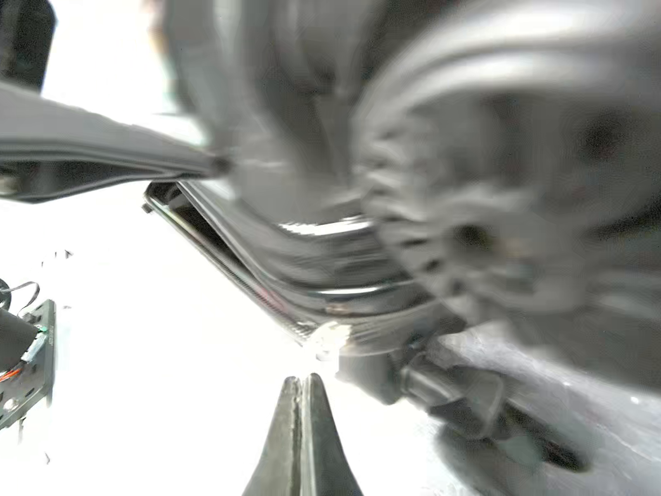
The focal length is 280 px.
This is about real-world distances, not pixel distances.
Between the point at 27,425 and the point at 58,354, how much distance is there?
86 millimetres

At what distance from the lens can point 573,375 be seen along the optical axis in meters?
0.17

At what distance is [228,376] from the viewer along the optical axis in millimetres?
239

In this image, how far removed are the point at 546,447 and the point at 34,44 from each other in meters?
0.28

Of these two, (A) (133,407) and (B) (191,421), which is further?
(A) (133,407)

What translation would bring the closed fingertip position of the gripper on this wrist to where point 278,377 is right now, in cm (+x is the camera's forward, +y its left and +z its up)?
(13.0, 3.4, -5.0)

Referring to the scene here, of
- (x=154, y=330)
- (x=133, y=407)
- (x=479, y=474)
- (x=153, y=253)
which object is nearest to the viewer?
(x=479, y=474)

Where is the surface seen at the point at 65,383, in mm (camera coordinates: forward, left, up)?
(295, 308, -147)

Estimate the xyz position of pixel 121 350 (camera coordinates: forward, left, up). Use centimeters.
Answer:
(30.1, 24.4, -11.1)

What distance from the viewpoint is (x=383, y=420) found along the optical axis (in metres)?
0.19

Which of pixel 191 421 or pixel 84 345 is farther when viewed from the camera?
pixel 84 345

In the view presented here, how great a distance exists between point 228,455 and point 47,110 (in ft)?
0.72

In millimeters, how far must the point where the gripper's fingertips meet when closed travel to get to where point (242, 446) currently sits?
147

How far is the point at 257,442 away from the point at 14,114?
8.48 inches

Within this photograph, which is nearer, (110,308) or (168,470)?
(168,470)

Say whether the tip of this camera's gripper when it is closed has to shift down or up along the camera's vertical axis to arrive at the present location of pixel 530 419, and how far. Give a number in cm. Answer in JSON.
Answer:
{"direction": "down", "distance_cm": 3.9}

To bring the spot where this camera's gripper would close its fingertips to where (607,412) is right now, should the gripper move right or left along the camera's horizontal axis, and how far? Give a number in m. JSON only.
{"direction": "right", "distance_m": 0.151}

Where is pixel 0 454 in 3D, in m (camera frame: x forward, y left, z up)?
(0.257, 0.342, -0.200)

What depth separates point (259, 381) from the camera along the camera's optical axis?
0.23m

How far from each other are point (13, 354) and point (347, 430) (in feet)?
1.36

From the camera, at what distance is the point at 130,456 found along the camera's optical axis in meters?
0.22

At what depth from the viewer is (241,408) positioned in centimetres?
21.8

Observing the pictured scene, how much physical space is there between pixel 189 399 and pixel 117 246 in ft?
1.27

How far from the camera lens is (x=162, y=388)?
0.826ft

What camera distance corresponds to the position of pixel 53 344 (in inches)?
13.58

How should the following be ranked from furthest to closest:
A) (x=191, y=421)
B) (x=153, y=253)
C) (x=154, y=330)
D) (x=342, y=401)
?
(x=153, y=253) → (x=154, y=330) → (x=191, y=421) → (x=342, y=401)

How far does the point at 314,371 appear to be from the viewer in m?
0.22
